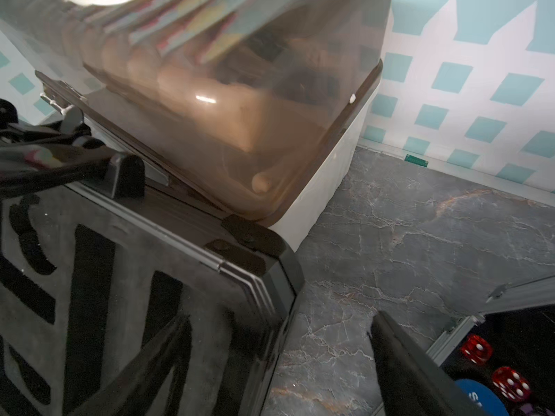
Q: How far are the tips of the gripper jaws from the blue disc?
A: The gap is 20.0cm.
